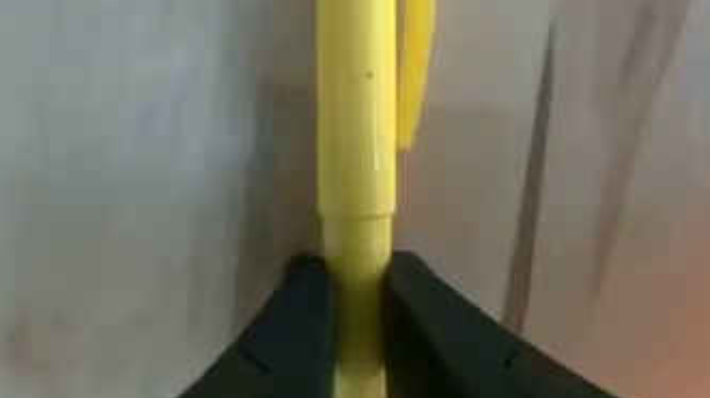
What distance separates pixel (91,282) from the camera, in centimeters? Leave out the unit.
10.5

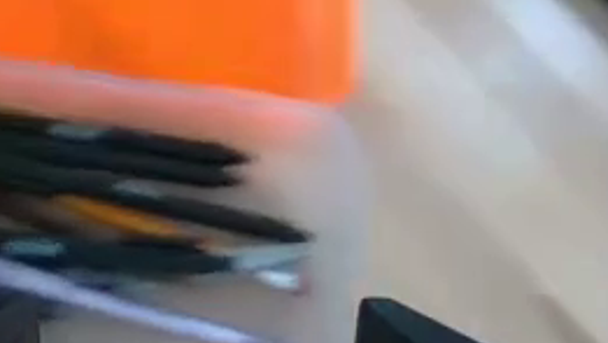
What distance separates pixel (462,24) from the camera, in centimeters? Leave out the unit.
39.6

